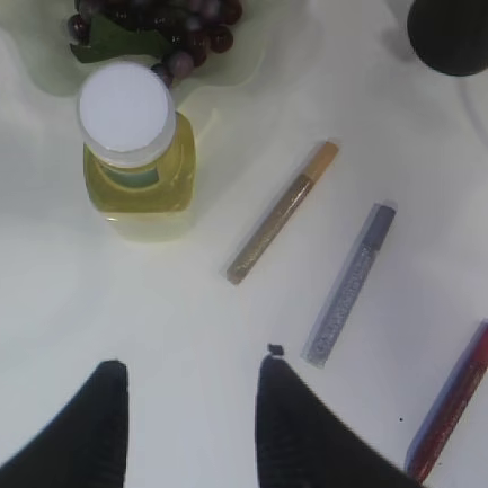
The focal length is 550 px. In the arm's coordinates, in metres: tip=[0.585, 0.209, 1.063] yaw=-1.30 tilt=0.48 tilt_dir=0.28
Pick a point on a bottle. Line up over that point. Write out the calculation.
Bottle: at (140, 154)
Going straight down, the gripper lands at: (188, 337)
Gap right in the picture ~ -0.021 m
Gap up in the picture ~ 0.084 m
Picture right, in the arm's axes = (cos(yaw), sin(yaw)) = (cos(-1.30), sin(-1.30)) = (0.267, -0.964)
Picture up, in the arm's axes = (-sin(yaw), cos(yaw)) = (0.964, 0.267)
Move = gap right * picture right + gap up * picture up = -0.021 * (0.267, -0.964) + 0.084 * (0.964, 0.267) = (0.075, 0.043) m
Target = tip + move = (0.585, 0.209) + (0.075, 0.043) = (0.660, 0.252) m
Length of the move = sqrt(0.075**2 + 0.043**2) = 0.086 m
Lined up already (within 0.02 m)? 0.086 >= 0.02, so no
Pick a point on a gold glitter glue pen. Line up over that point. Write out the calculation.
Gold glitter glue pen: at (302, 185)
Going straight down, the gripper lands at: (188, 337)
Gap right in the picture ~ 0.085 m
Gap up in the picture ~ 0.115 m
Picture right, in the arm's axes = (cos(yaw), sin(yaw)) = (cos(-1.30), sin(-1.30)) = (0.267, -0.964)
Picture up, in the arm's axes = (-sin(yaw), cos(yaw)) = (0.964, 0.267)
Move = gap right * picture right + gap up * picture up = 0.085 * (0.267, -0.964) + 0.115 * (0.964, 0.267) = (0.134, -0.051) m
Target = tip + move = (0.585, 0.209) + (0.134, -0.051) = (0.719, 0.158) m
Length of the move = sqrt(0.134**2 + (-0.051)**2) = 0.143 m
Lined up already (within 0.02 m)? 0.143 >= 0.02, so no
